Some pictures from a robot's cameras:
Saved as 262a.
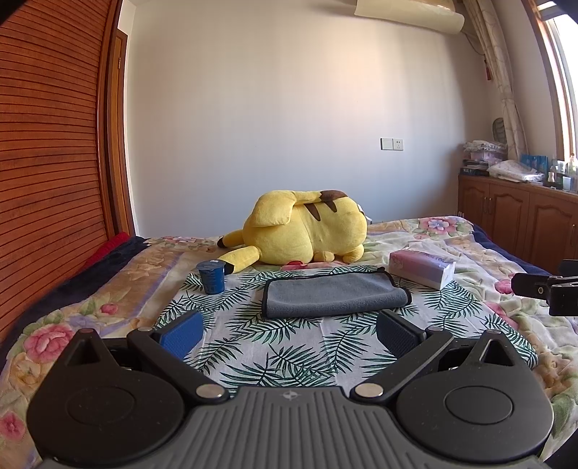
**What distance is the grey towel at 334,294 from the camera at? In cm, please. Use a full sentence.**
The camera's distance to the grey towel at 334,294 comes out to 55.2cm.

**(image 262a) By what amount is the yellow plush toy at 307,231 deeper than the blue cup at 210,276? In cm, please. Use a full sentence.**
The depth of the yellow plush toy at 307,231 exceeds that of the blue cup at 210,276 by 22.2cm.

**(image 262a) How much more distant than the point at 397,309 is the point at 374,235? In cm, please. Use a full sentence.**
The range offset of the point at 374,235 beyond the point at 397,309 is 54.2cm.

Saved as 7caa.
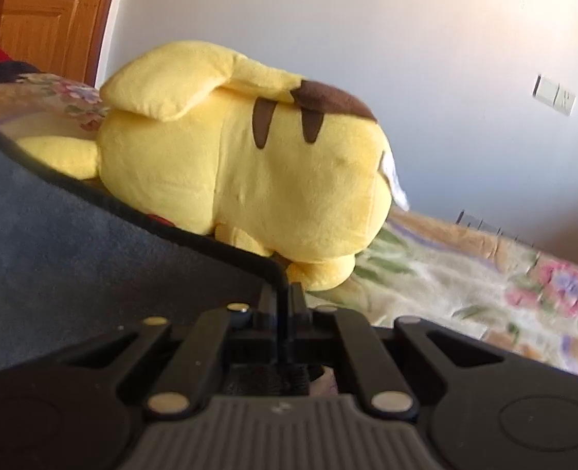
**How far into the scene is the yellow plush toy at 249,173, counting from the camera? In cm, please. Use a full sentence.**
Seen from the camera, the yellow plush toy at 249,173 lies at a depth of 41.5cm.

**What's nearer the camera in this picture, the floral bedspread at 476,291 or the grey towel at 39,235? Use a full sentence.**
The floral bedspread at 476,291 and the grey towel at 39,235 differ in depth, and the closer of them is the grey towel.

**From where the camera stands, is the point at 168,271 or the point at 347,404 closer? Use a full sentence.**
Between the point at 168,271 and the point at 347,404, the one closer to the camera is the point at 347,404.

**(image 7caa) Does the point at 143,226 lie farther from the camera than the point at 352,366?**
yes

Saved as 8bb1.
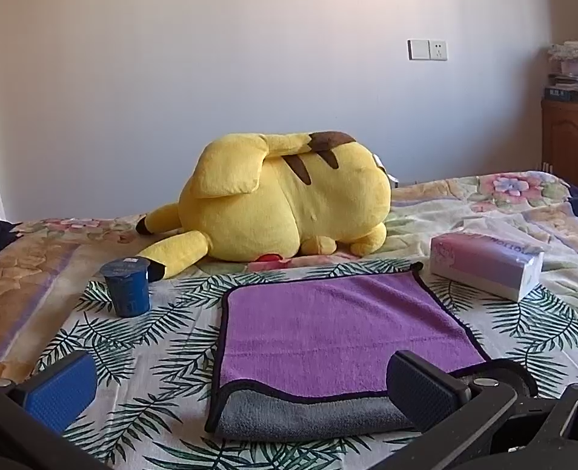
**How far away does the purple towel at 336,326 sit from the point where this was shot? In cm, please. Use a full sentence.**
The purple towel at 336,326 appears at a camera distance of 52.1cm.

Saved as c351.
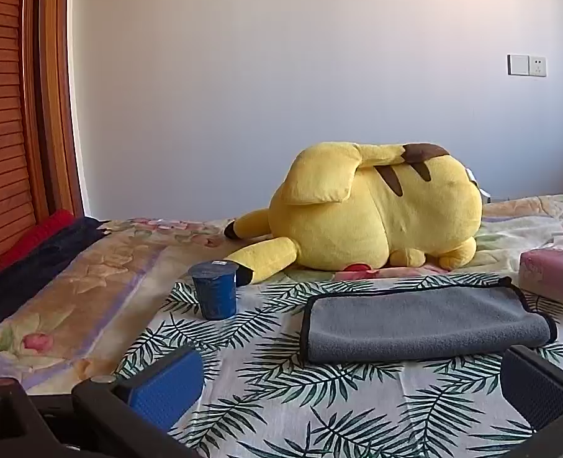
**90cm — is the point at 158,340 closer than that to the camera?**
yes

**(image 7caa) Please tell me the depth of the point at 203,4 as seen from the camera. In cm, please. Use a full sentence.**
The point at 203,4 lies at roughly 134.1cm from the camera.

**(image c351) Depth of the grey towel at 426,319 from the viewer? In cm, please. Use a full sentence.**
Seen from the camera, the grey towel at 426,319 lies at a depth of 54.3cm.

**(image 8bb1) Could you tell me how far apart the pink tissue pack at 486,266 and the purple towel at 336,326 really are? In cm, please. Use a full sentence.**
A string stretched from the pink tissue pack at 486,266 to the purple towel at 336,326 would measure 23.3cm.

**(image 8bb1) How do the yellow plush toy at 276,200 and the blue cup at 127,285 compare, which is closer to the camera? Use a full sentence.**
Between the yellow plush toy at 276,200 and the blue cup at 127,285, the one closer to the camera is the blue cup.

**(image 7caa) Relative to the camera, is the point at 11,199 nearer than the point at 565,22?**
yes

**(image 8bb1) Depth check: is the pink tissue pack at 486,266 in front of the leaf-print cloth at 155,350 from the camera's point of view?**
no

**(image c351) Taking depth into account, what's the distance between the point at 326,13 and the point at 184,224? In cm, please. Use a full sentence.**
The straight-line distance between the point at 326,13 and the point at 184,224 is 105.5cm.

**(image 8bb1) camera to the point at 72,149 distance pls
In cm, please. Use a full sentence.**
The photo places the point at 72,149 at a depth of 170.9cm.

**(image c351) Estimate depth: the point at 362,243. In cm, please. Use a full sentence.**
In camera coordinates, the point at 362,243 has a depth of 77.5cm.

